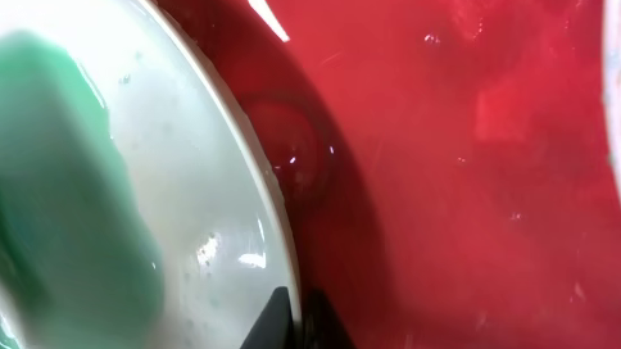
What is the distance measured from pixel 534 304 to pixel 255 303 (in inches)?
2.33

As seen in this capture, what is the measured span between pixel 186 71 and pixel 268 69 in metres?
0.017

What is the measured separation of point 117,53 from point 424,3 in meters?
0.066

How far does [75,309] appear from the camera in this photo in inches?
4.64

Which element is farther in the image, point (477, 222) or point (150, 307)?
point (150, 307)

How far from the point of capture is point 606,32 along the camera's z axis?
6.8 centimetres

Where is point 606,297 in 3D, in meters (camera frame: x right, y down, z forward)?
(0.056, 0.023, 0.081)

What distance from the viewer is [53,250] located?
0.375ft

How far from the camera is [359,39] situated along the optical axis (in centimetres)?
8.1

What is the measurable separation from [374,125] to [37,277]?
0.346 feet

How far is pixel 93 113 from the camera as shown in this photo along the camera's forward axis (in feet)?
0.319

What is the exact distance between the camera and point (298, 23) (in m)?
0.084

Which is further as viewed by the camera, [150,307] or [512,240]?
[150,307]

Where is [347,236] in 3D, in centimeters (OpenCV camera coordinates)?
(0.8, 1.4, 9.4)

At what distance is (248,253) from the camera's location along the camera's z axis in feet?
0.312

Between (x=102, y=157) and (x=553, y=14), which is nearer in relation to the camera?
(x=553, y=14)

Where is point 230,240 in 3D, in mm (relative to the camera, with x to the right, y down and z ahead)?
(-18, 15, 96)

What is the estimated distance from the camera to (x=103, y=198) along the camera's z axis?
0.104m

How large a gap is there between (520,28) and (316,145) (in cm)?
4.4

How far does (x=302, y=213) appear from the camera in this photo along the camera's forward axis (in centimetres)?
9.6
